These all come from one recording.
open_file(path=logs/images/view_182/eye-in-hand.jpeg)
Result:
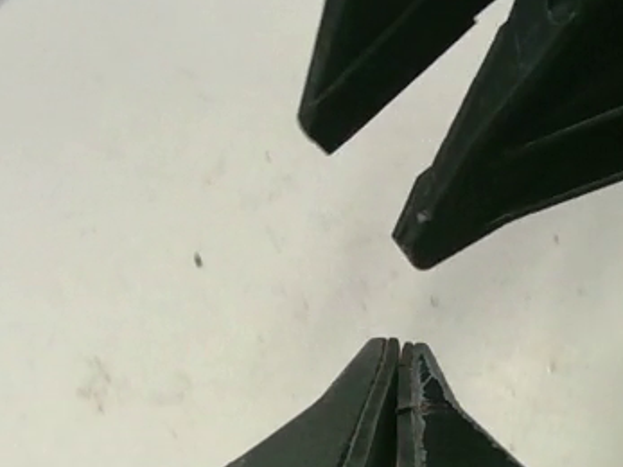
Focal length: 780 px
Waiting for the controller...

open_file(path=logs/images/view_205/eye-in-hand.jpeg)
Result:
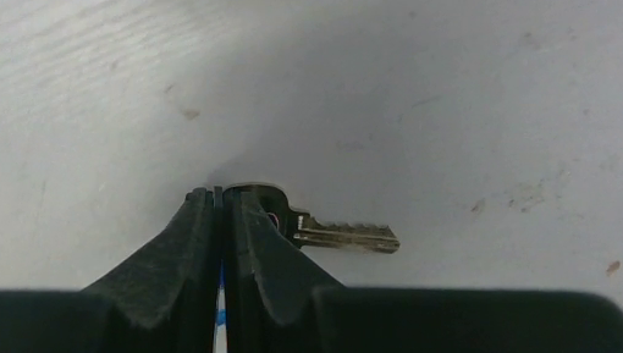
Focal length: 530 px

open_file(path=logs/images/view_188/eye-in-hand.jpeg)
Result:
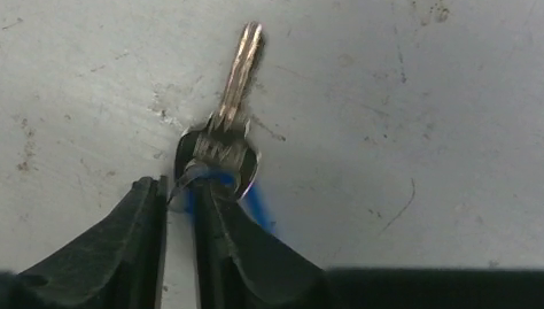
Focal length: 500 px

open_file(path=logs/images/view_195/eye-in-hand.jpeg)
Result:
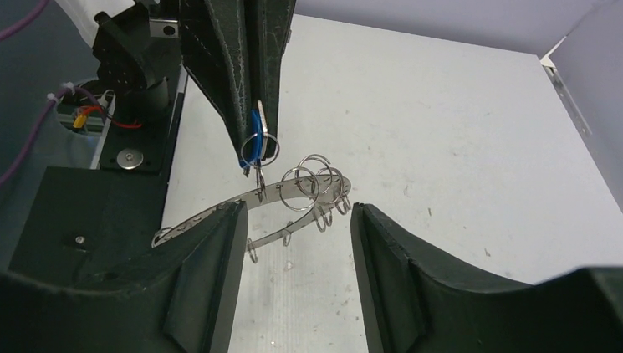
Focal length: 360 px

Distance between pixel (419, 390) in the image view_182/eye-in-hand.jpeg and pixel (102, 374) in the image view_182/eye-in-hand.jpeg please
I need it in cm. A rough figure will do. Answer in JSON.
{"result_cm": 39}

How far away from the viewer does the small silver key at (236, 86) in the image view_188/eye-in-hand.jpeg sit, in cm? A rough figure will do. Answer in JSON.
{"result_cm": 15}

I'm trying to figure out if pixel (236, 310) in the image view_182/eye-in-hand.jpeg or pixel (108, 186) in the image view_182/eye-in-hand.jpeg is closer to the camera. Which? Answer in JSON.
{"result": "pixel (236, 310) in the image view_182/eye-in-hand.jpeg"}

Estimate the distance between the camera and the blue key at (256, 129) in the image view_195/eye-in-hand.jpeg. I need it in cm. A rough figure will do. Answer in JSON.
{"result_cm": 16}

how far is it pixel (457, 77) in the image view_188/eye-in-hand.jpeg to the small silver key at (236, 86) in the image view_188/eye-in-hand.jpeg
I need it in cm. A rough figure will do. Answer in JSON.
{"result_cm": 6}

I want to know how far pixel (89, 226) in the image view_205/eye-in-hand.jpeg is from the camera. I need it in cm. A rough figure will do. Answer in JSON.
{"result_cm": 15}

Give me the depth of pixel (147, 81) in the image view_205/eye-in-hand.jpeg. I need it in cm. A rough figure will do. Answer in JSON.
{"result_cm": 14}

